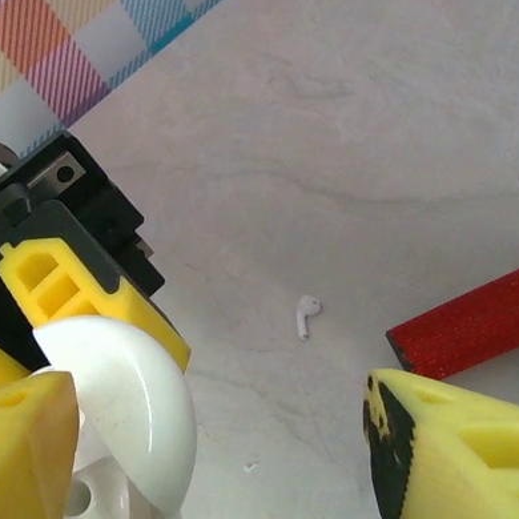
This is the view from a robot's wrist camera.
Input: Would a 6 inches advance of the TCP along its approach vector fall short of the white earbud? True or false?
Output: True
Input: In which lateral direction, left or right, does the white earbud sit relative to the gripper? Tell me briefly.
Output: To center on the white earbud, the arm must translate right.
